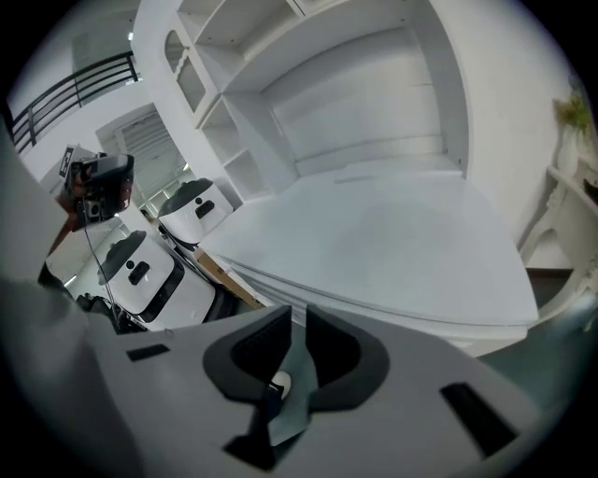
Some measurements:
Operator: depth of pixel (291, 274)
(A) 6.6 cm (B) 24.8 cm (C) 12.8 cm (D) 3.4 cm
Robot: B
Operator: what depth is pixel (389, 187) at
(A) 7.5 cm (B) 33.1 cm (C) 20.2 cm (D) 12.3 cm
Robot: B
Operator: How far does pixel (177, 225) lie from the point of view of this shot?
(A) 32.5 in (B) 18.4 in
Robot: A
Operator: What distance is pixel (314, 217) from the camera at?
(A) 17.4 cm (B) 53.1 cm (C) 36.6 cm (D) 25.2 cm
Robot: C
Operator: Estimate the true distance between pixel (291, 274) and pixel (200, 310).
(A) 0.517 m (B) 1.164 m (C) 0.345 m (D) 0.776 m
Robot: B
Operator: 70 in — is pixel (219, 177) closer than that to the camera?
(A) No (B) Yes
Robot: B
